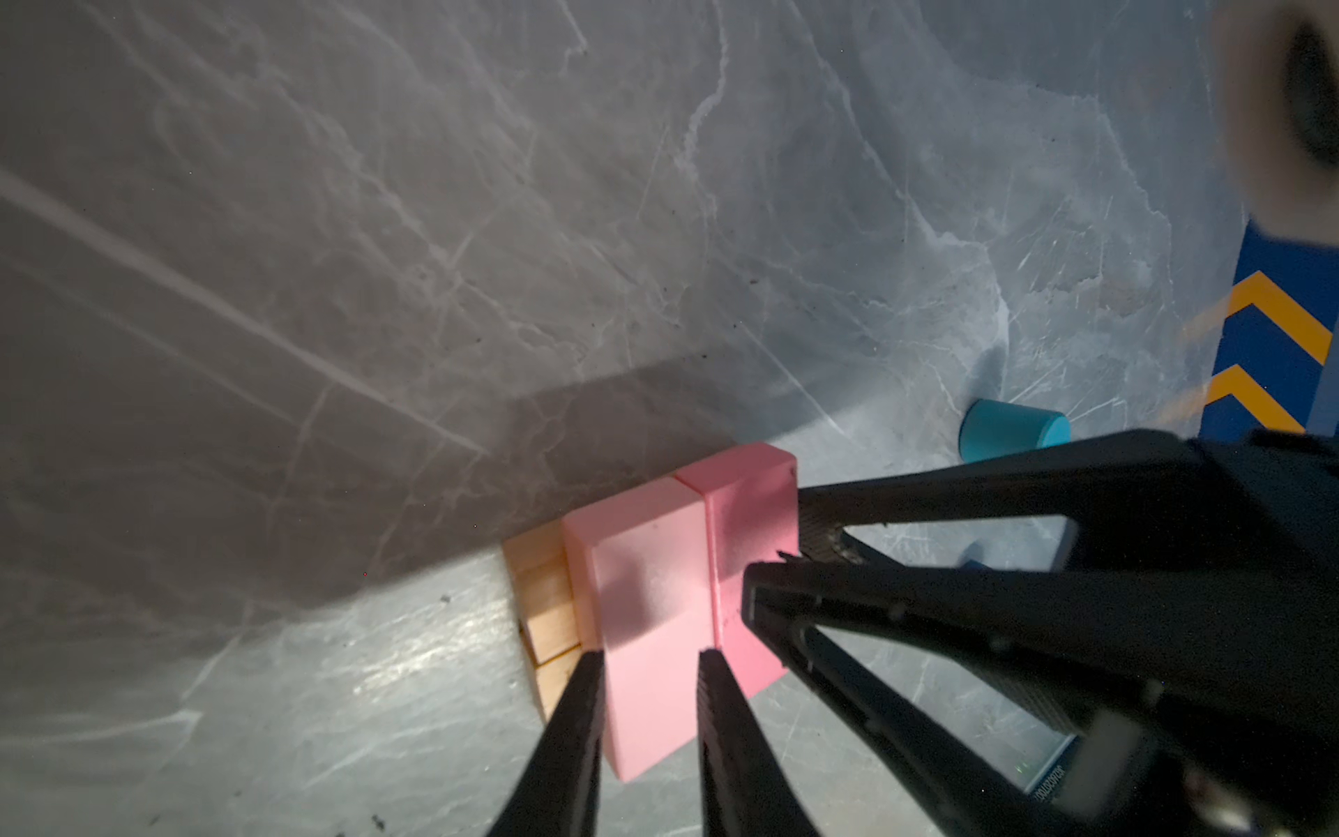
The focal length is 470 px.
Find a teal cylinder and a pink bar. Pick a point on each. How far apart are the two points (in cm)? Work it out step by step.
Teal cylinder: at (1001, 428), depth ~ 20.1 cm
Pink bar: at (634, 538), depth ~ 9.8 cm
Offset across the image ~ 15.4 cm
Depth offset = 20.1 - 9.8 = 10.3 cm
Distance = sqrt(offset across the image**2 + depth offset**2) = sqrt(15.4**2 + 10.3**2) = 18.5 cm
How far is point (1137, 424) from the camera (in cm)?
34.0
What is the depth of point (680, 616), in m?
0.108
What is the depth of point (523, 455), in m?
0.113
